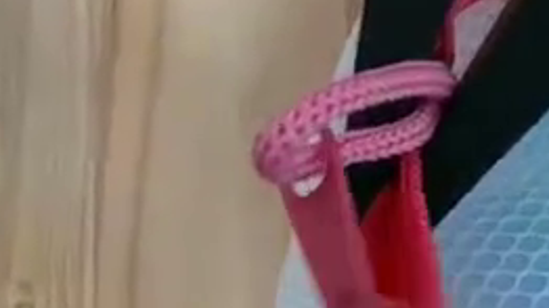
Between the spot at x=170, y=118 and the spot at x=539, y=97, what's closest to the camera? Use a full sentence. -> Weighing the spot at x=170, y=118 against the spot at x=539, y=97 for camera distance, the nearer is the spot at x=539, y=97.
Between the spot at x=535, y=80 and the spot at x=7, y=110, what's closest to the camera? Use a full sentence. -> Weighing the spot at x=535, y=80 against the spot at x=7, y=110 for camera distance, the nearer is the spot at x=535, y=80.
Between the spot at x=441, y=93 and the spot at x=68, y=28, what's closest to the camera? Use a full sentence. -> Weighing the spot at x=441, y=93 against the spot at x=68, y=28 for camera distance, the nearer is the spot at x=441, y=93.
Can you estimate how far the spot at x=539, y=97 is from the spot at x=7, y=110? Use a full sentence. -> The segment joining the spot at x=7, y=110 and the spot at x=539, y=97 has a length of 0.164 metres.
